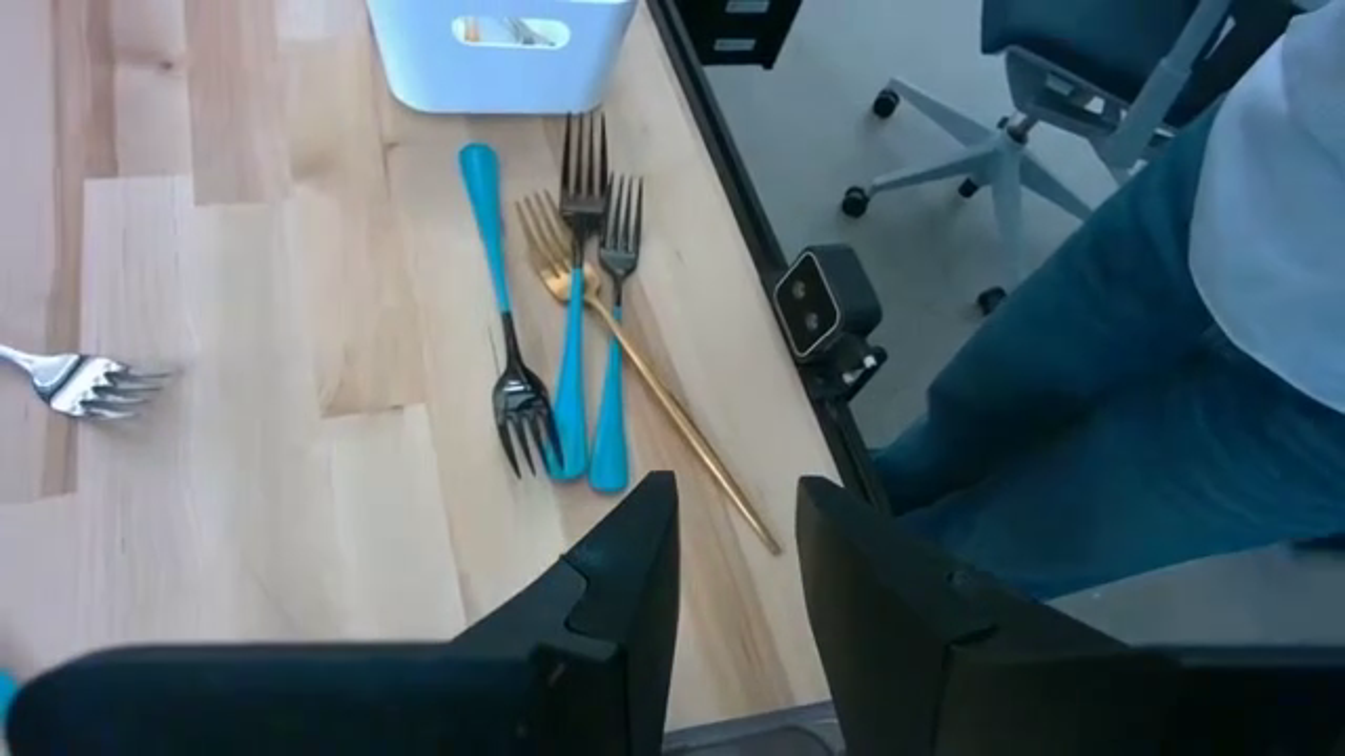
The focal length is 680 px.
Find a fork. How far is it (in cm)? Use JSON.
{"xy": [91, 387], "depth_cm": 27.8}
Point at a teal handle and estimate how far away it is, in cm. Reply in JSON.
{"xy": [478, 164], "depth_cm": 37.0}
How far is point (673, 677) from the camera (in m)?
0.285
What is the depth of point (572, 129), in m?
0.398
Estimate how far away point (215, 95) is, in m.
0.354
